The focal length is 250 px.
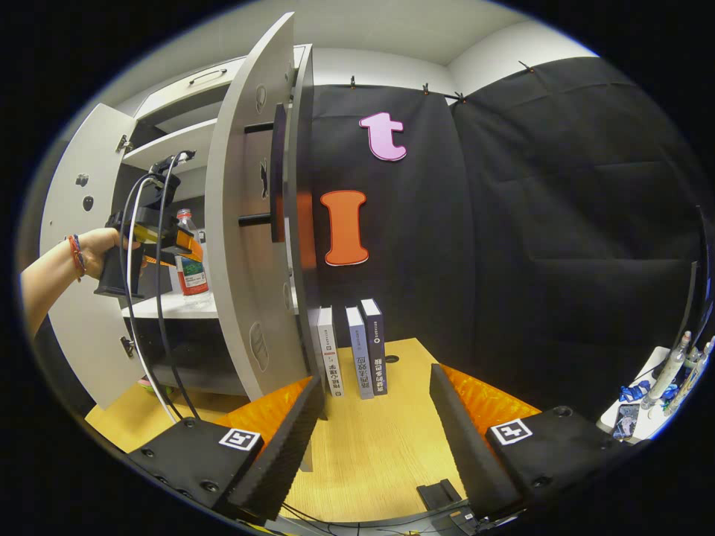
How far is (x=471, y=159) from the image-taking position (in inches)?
35.61

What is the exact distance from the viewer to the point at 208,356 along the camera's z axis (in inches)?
21.24

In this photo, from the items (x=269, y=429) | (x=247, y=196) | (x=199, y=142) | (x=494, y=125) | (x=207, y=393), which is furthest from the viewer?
(x=494, y=125)

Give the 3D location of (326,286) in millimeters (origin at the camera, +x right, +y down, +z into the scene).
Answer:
(-119, 79, 905)

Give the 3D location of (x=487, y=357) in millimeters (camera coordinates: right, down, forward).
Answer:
(602, 474, 911)

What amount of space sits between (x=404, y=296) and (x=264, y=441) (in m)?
0.921

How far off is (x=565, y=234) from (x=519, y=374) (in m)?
0.681

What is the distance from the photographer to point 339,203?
87.0 cm

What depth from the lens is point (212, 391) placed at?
39.6 cm

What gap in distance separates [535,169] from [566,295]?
0.553 meters

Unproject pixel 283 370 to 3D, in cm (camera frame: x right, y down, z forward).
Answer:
(-9.1, 13.9, 25.2)

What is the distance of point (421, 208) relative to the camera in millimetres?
930

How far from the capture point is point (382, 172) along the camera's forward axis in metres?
0.898

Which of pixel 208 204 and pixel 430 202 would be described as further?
pixel 430 202

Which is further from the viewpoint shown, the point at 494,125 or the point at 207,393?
the point at 494,125

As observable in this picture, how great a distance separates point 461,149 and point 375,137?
423 mm

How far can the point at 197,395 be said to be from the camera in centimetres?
50.5

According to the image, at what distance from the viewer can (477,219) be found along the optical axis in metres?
0.937

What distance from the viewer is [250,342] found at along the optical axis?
0.169 m

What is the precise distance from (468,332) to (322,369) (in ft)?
2.623

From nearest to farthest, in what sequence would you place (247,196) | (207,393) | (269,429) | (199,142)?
(269,429), (247,196), (199,142), (207,393)

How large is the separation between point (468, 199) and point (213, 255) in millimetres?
1059

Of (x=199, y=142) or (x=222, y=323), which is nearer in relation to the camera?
(x=222, y=323)
